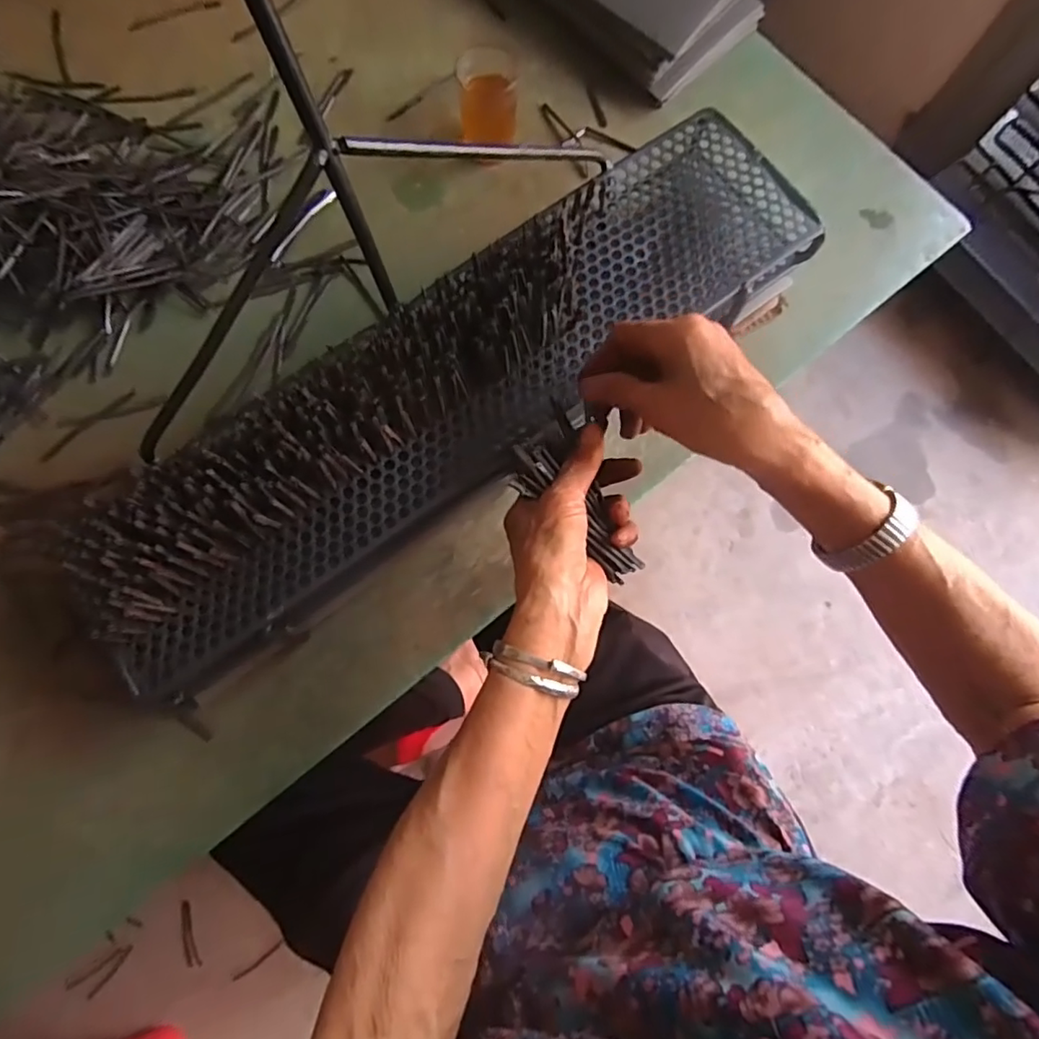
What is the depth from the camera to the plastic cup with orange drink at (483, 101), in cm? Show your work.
Edge pixels: (485, 46), (488, 144)
Real span parallel to the image plane ~ 9.0 cm
Span in the image = sqrt((488 - 485)**2 + (144 - 46)**2) = 98 px
Focal length ~ 570 px
Depth = focal length * real span / span in the image = 570 * 9.0 / 98 = 52.3 cm
